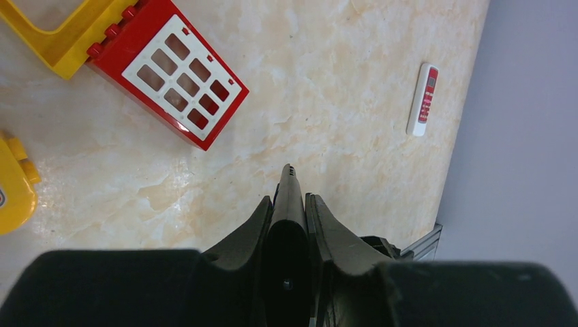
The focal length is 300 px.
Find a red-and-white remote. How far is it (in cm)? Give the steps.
Location: (428, 71)
Endpoints: (414, 135), (431, 64)
Span in pixels = sqrt((431 - 414)**2 + (135 - 64)**2) = 73 px
Real span ~ 13.2 cm
Depth = focal length * real span / span in pixels = 300 * 13.2 / 73 = 54.2 cm
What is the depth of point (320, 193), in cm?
41.7
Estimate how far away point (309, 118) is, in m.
0.362
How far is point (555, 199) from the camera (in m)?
0.707
